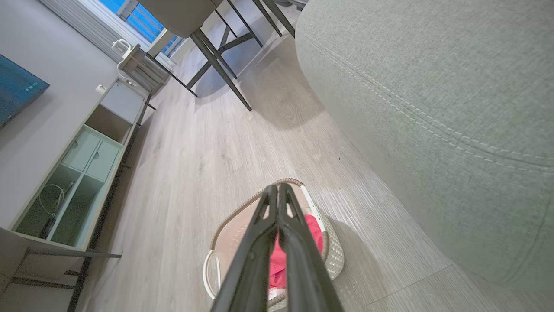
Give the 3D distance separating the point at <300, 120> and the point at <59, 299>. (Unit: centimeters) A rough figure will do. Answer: They're about 193 centimeters apart.
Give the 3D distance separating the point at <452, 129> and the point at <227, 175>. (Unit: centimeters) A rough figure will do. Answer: They're about 84 centimeters apart.
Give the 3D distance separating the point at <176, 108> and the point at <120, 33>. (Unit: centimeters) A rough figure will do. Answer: They're about 198 centimeters apart.
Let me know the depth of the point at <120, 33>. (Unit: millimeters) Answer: It's 2903 millimeters away.
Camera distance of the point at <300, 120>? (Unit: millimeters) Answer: I'd say 814 millimeters.
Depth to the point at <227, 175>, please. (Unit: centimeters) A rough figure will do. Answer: That's 92 centimeters.
